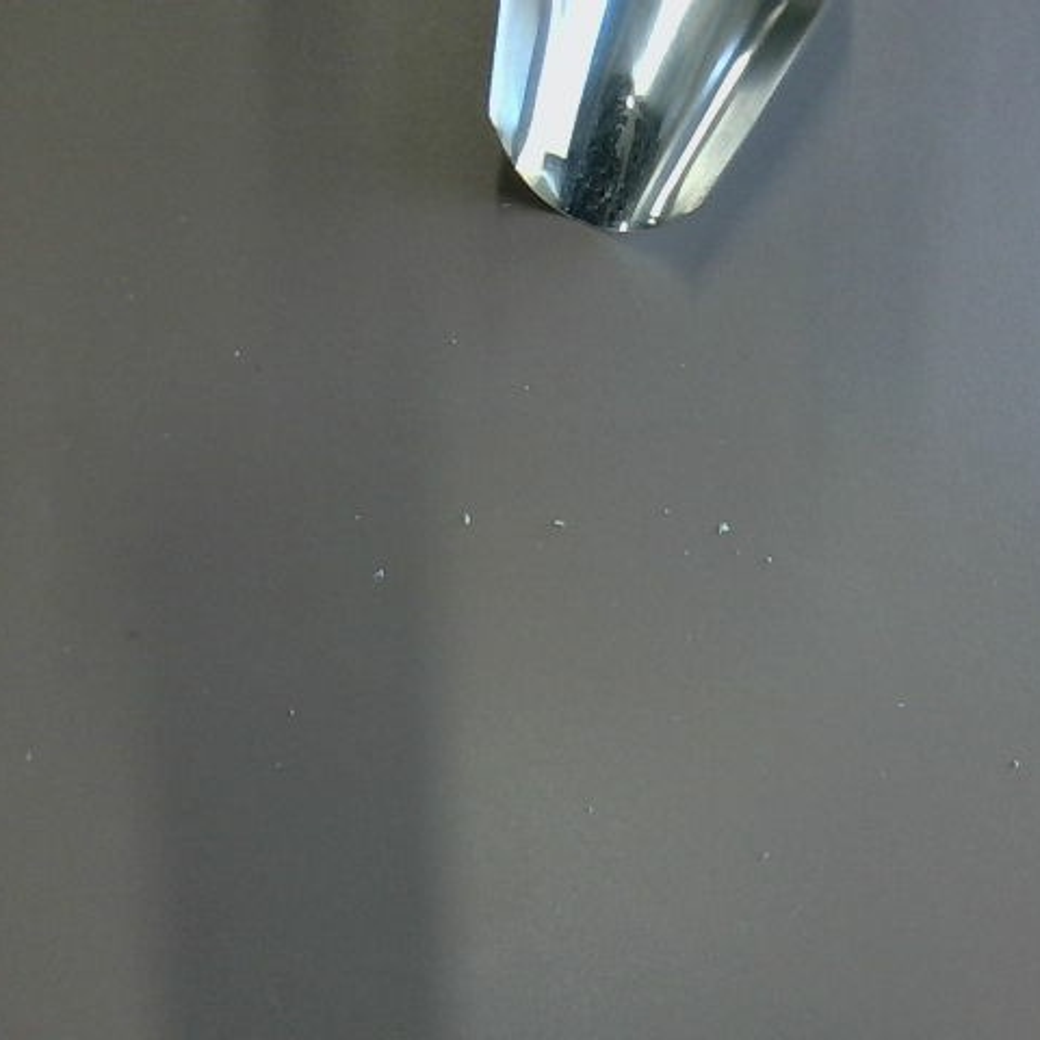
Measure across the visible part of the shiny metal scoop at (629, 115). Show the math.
Actual size: about 7.8 cm
Edges: (490, 115), (759, 115)
Apparent size = 759 - 490 = 269 px
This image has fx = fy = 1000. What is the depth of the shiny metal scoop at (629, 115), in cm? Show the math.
Distance = focal length * actual size / apparent size = 1000 * 7.8 / 269 = 29.0 cm
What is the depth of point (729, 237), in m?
0.313
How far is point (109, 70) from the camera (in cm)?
30.4
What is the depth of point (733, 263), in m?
0.313
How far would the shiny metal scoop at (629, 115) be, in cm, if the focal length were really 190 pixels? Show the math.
Distance = focal length * actual size / apparent size = 190 * 7.8 / 269 = 5.5 cm
